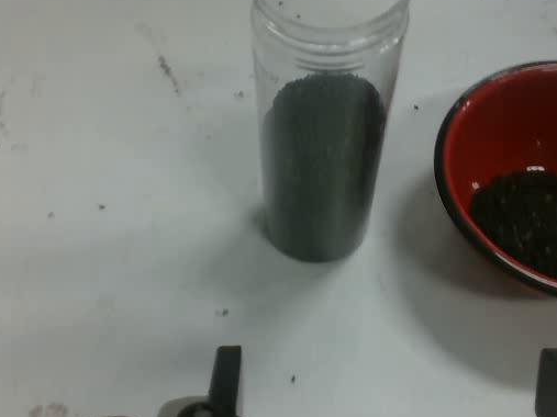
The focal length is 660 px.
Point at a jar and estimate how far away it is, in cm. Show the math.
Location: (327, 127)
Endpoints: (258, 123), (386, 123)
Apparent size = 386 - 258 = 128 px
Real size ≈ 5.8 cm
Distance from the camera = focal length × real size / apparent size = 660 × 5.8 / 128 = 29.9 cm
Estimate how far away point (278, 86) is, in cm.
27.6
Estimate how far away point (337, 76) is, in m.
0.263
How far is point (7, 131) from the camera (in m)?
0.447
